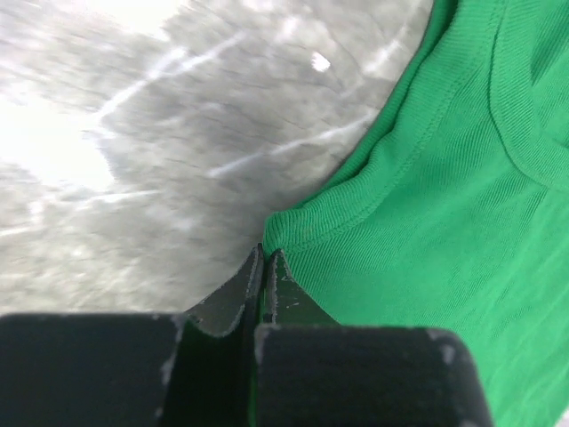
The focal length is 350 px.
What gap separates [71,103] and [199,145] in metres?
0.048

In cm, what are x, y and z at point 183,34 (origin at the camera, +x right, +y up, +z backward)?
(-3.7, 6.7, -12.7)

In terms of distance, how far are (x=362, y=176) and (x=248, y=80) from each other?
6.8cm

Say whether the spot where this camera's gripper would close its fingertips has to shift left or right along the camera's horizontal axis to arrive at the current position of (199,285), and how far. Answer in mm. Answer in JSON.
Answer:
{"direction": "left", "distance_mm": 36}

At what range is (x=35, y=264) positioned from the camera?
0.145 metres

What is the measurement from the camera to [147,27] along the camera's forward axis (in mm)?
123

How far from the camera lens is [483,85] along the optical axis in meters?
0.165

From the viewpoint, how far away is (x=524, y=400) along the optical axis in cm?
29.9

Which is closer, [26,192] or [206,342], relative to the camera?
[206,342]

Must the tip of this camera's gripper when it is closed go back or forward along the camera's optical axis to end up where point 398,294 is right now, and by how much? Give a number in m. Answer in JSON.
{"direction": "forward", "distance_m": 0.055}

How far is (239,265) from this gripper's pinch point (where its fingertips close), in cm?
3.0

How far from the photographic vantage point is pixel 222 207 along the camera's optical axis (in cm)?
15.9

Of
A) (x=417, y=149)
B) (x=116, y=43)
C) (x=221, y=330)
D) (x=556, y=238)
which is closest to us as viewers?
(x=221, y=330)

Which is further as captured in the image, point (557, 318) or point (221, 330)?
point (557, 318)

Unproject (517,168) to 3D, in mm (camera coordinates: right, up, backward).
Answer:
(129, 26, -189)

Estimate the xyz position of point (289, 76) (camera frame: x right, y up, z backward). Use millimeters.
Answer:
(3, 58, -144)

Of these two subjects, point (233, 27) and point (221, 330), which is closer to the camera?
point (221, 330)

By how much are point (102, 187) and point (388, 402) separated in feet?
0.463

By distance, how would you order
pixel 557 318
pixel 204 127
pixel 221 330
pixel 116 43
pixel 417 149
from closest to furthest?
pixel 221 330 → pixel 116 43 → pixel 204 127 → pixel 417 149 → pixel 557 318

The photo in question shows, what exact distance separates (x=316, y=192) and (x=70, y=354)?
14.4 centimetres

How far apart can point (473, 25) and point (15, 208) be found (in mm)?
205

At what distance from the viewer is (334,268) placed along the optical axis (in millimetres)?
183

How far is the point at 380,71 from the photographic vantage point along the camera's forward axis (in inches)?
6.07

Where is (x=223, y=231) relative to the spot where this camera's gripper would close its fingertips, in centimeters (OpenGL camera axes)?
(-2.2, 1.0, -1.5)

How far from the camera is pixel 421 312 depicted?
21.5 cm

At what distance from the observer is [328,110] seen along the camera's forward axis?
15.5cm

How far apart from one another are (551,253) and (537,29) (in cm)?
14.4
